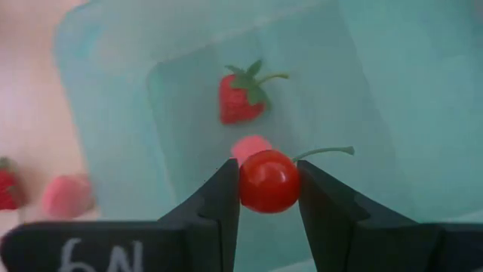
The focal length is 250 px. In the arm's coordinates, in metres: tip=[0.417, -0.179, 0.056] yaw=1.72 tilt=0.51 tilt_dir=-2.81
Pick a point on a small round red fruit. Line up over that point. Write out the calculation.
Small round red fruit: pixel (269, 173)
Going straight down, the gripper lands at: (264, 177)
Gap right in the image ≈ 0.002 m
Gap up in the image ≈ 0.002 m
Image right, in the arm's axes = (cos(yaw), sin(yaw)) = (cos(1.72), sin(1.72)) = (-0.149, 0.989)
Image up, in the arm's axes = (-sin(yaw), cos(yaw)) = (-0.989, -0.149)
Move = gap right * image right + gap up * image up = 0.002 * (-0.149, 0.989) + 0.002 * (-0.989, -0.149) = (-0.002, 0.002) m
New position = tip + move = (0.417, -0.179) + (-0.002, 0.002) = (0.415, -0.177) m
Length of the move = sqrt((-0.002)^2 + 0.002^2) = 0.003 m
Lined up before moving (within 0.02 m)? 0.003 < 0.02, so yes
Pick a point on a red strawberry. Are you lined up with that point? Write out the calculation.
Red strawberry: pixel (244, 98)
Going straight down, the gripper lands at: (264, 177)
Gap right in the image ≈ -0.012 m
Gap up in the image ≈ 0.046 m
Image right, in the arm's axes = (cos(yaw), sin(yaw)) = (cos(1.72), sin(1.72)) = (-0.149, 0.989)
Image up, in the arm's axes = (-sin(yaw), cos(yaw)) = (-0.989, -0.149)
Move = gap right * image right + gap up * image up = -0.012 * (-0.149, 0.989) + 0.046 * (-0.989, -0.149) = (-0.044, -0.019) m
New position = tip + move = (0.417, -0.179) + (-0.044, -0.019) = (0.373, -0.198) m
Length of the move = sqrt((-0.044)^2 + (-0.019)^2) = 0.048 m
Lined up (within 0.02 m)? 0.048 >= 0.02, so no
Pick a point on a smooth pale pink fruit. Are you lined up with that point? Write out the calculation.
Smooth pale pink fruit: pixel (68, 199)
Going straight down, the gripper lands at: (264, 177)
Gap right in the image ≈ -0.133 m
Gap up in the image ≈ -0.016 m
Image right, in the arm's axes = (cos(yaw), sin(yaw)) = (cos(1.72), sin(1.72)) = (-0.149, 0.989)
Image up, in the arm's axes = (-sin(yaw), cos(yaw)) = (-0.989, -0.149)
Move = gap right * image right + gap up * image up = -0.133 * (-0.149, 0.989) + (-0.016) * (-0.989, -0.149) = (0.036, -0.129) m
New position = tip + move = (0.417, -0.179) + (0.036, -0.129) = (0.453, -0.308) m
Length of the move = sqrt(0.036^2 + (-0.129)^2) = 0.134 m
Lined up (within 0.02 m)? 0.134 >= 0.02, so no
